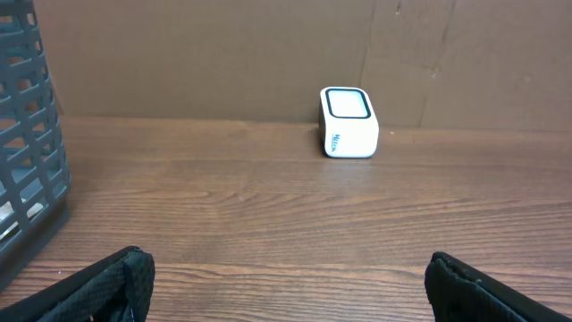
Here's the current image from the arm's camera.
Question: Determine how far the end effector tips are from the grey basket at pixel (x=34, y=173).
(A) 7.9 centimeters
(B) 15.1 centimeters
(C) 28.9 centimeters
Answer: (C)

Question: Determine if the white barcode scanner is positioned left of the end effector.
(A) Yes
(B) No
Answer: (B)

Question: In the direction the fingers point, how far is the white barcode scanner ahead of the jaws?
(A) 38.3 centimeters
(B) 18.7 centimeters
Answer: (A)

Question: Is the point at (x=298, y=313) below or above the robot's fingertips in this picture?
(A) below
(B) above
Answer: (A)

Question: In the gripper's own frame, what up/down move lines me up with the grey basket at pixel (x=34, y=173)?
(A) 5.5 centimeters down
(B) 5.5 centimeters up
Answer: (A)

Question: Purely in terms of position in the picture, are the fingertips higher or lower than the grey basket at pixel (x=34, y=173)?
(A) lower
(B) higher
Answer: (A)

